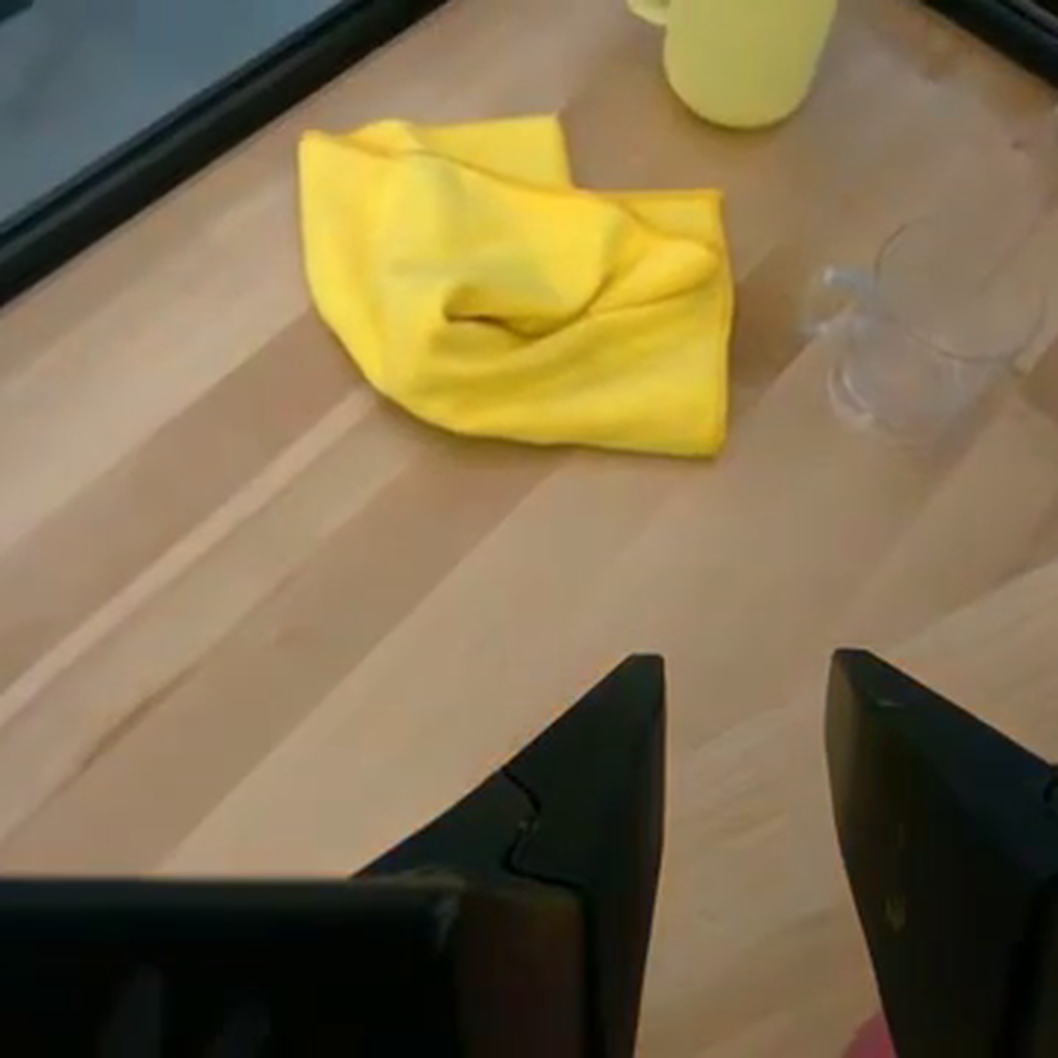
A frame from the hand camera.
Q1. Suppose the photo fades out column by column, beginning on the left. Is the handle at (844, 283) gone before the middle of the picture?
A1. no

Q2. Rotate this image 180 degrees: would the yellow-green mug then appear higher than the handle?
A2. no

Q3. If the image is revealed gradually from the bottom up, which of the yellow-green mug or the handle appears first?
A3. the handle

